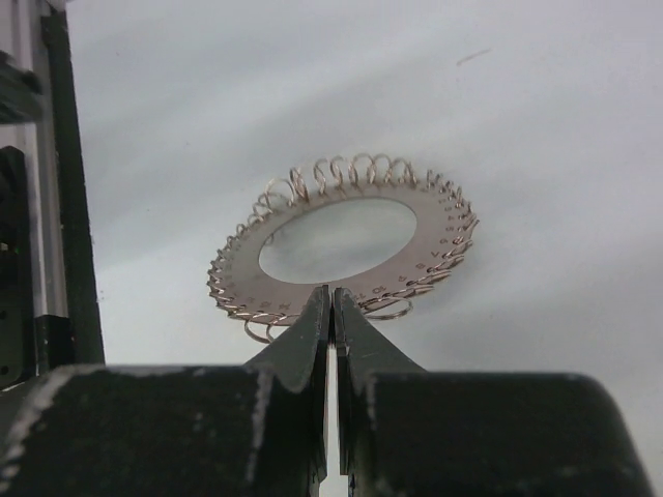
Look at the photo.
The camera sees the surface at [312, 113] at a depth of 0.299 meters.
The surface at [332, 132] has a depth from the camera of 0.291 meters.
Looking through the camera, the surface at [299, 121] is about 0.299 meters away.
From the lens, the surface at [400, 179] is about 0.261 meters away.
